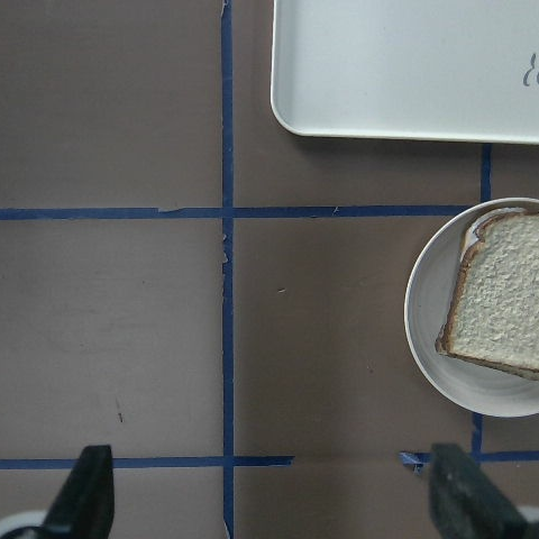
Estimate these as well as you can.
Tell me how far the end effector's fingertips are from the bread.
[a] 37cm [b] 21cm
a
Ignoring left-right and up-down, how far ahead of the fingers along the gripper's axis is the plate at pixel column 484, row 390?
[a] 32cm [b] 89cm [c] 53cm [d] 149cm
a
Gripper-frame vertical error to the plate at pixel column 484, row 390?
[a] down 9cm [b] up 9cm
a
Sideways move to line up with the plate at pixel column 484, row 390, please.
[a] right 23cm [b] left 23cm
a
